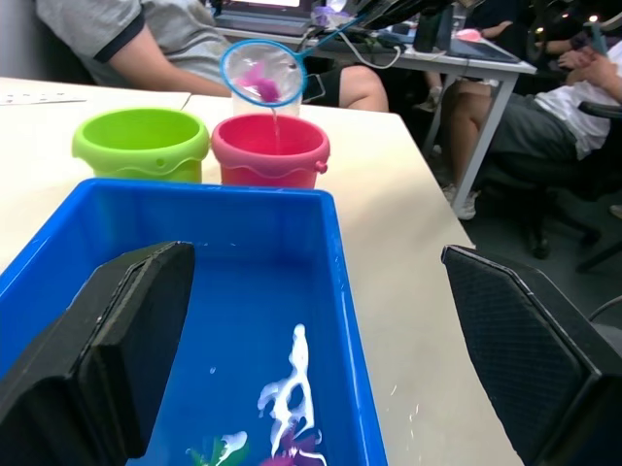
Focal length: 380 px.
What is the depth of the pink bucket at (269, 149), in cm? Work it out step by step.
Physical span ≈ 10.4 cm
Opposite edges: (212, 147), (329, 152)
Span in pixels = √((329 - 212)² + (152 - 147)²) = 117 px
Distance from the camera = focal length × physical span / span in pixels = 380 × 10.4 / 117 = 33.8 cm
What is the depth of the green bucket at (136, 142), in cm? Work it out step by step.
Physical span ≈ 11.3 cm
Opposite edges: (73, 139), (209, 147)
Span in pixels = √((209 - 73)² + (147 - 139)²) = 136 px
Distance from the camera = focal length × physical span / span in pixels = 380 × 11.3 / 136 = 31.6 cm
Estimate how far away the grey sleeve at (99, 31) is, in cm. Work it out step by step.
Physical span ≈ 19.6 cm
Opposite edges: (53, 31), (139, 31)
Span in pixels = 139 - 53 = 86 px
Distance from the camera = focal length × physical span / span in pixels = 380 × 19.6 / 86 = 86.6 cm
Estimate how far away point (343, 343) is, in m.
0.20
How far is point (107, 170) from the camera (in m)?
0.31
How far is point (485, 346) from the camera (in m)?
0.08
